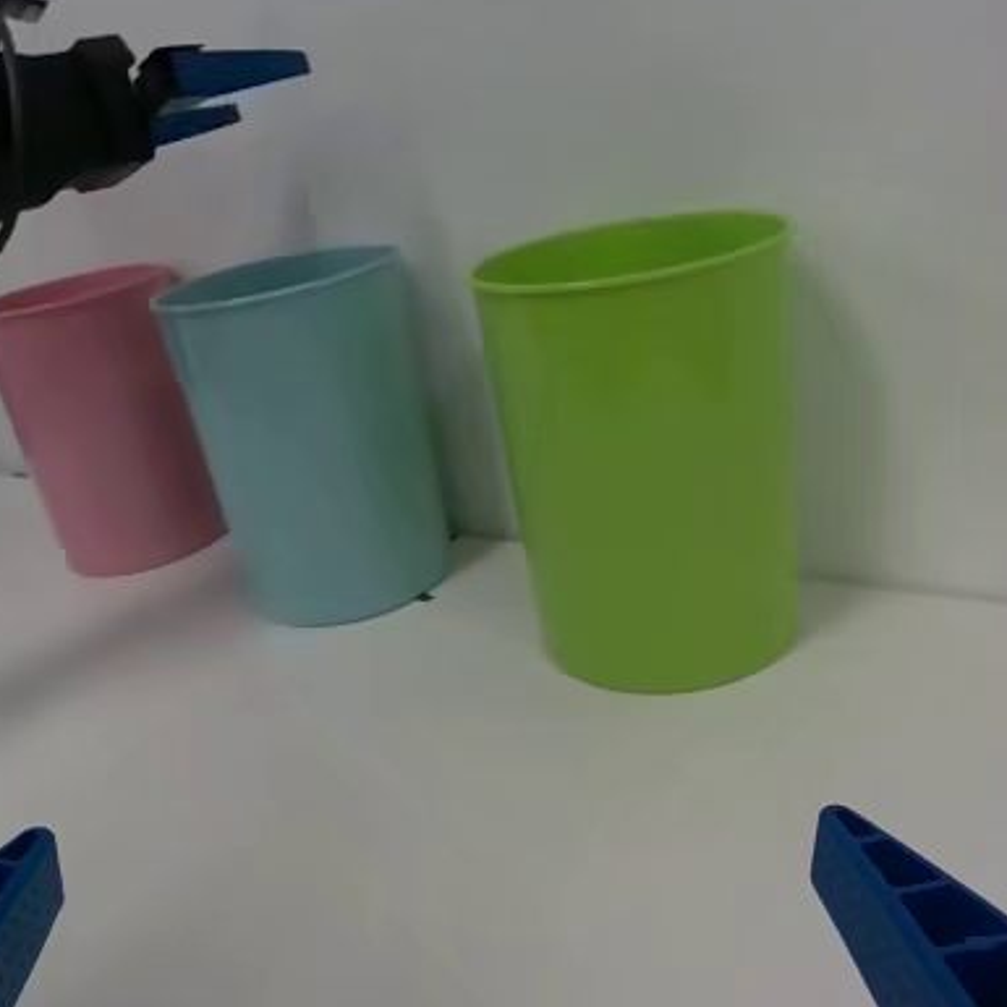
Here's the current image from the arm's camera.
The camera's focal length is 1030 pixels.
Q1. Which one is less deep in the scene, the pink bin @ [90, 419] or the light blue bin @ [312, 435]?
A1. The light blue bin

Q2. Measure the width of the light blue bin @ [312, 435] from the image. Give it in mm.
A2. Around 145 millimeters

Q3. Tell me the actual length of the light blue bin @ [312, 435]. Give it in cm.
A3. Around 24.6 centimeters

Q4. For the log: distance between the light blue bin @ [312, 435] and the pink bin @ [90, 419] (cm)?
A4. Around 22.8 centimeters

